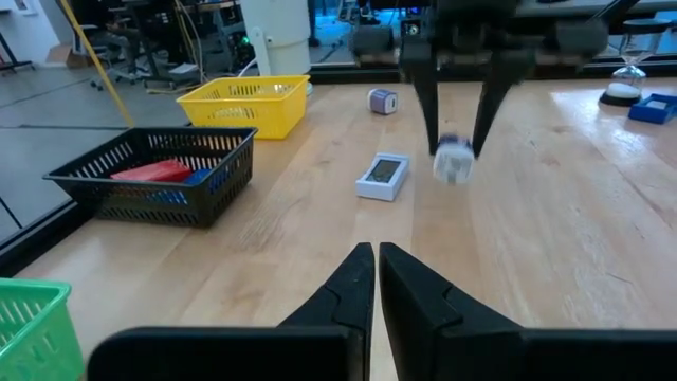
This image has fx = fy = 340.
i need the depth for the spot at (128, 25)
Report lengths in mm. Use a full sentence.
From the lens, the spot at (128, 25) is about 3419 mm away.
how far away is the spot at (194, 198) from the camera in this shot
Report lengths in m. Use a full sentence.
Looking through the camera, the spot at (194, 198) is about 0.272 m away.
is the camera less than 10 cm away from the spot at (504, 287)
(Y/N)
N
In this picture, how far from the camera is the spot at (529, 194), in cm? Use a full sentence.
The estimated depth of the spot at (529, 194) from the camera is 30.3 cm.
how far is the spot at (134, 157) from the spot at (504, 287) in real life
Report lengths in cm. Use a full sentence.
Taking depth into account, the spot at (504, 287) and the spot at (134, 157) are 37.9 cm apart.
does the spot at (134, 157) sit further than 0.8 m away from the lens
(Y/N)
N
